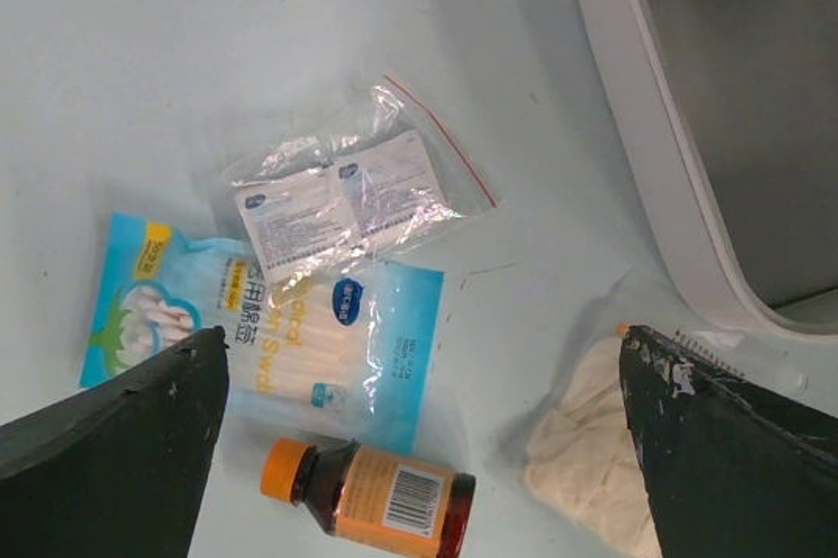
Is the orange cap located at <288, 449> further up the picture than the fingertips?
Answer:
No.
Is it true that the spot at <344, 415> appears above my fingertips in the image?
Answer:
No.
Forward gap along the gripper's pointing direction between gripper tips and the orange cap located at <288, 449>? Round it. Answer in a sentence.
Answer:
Along the gripper's pointing direction, the orange cap located at <288, 449> lies ahead of the fingertips by 0.06 m.
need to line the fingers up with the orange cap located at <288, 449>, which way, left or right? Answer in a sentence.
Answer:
For alignment with the orange cap located at <288, 449>, the direction of travel is left.
